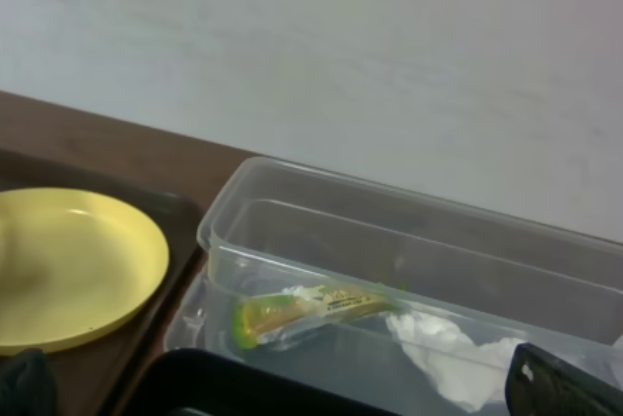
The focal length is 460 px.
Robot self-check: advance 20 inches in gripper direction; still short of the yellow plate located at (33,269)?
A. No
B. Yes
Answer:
A.
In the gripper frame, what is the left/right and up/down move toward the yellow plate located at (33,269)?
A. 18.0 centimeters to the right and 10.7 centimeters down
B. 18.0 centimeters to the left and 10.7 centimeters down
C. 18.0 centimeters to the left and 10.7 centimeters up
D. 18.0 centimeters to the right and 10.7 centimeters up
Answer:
B.
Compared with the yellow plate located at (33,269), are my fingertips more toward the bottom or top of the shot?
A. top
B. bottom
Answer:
B.
